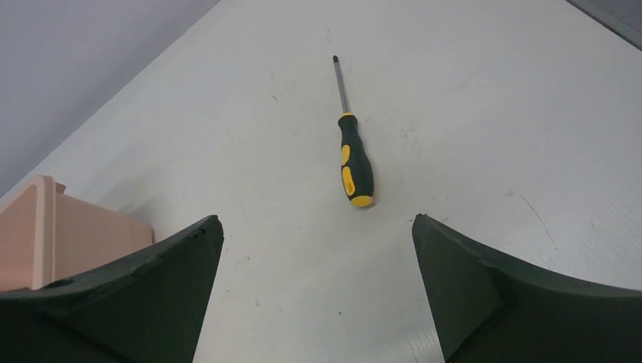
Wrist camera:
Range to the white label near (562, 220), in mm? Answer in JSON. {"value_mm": null}
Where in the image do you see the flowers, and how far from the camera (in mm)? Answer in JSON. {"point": null, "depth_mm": null}
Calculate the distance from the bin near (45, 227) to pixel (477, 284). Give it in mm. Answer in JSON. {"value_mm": 382}
